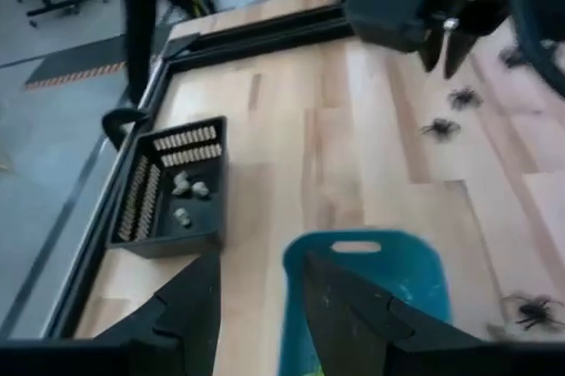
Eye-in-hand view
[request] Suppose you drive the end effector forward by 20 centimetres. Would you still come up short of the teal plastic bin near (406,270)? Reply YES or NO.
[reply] NO
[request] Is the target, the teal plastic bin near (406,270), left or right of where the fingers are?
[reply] Right
